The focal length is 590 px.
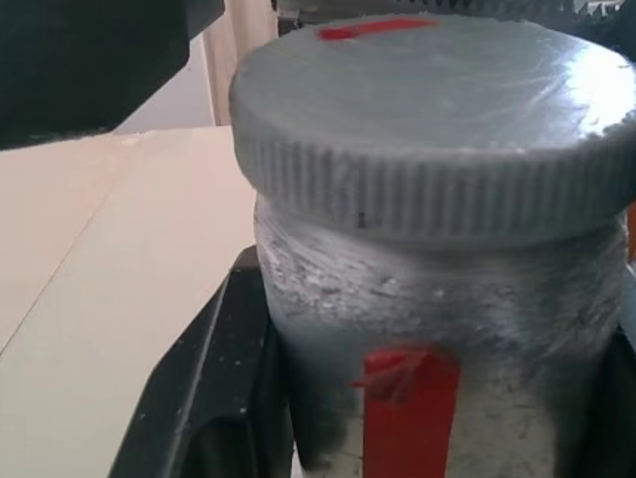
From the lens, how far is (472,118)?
2.11 inches

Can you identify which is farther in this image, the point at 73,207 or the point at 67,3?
the point at 73,207

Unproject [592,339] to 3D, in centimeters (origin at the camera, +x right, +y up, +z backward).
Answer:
(3.0, -1.1, -6.2)

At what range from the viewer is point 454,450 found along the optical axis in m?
0.07

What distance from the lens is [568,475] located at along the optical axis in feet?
0.25

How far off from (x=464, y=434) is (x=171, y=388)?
3.2 cm

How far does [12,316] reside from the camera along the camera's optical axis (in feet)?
1.27

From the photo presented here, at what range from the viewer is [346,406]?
0.07m

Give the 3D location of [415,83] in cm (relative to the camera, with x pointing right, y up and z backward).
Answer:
(1.0, 1.6, -5.9)

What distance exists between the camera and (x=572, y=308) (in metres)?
0.06

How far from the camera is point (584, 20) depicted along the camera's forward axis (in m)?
0.09

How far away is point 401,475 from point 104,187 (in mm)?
521

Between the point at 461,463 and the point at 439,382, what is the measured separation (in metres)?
0.01

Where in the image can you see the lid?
(445,131)

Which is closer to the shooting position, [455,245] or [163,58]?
[455,245]

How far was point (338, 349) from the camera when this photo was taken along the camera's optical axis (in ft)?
0.21

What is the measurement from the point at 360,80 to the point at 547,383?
0.125 ft

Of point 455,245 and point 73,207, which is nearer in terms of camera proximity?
point 455,245
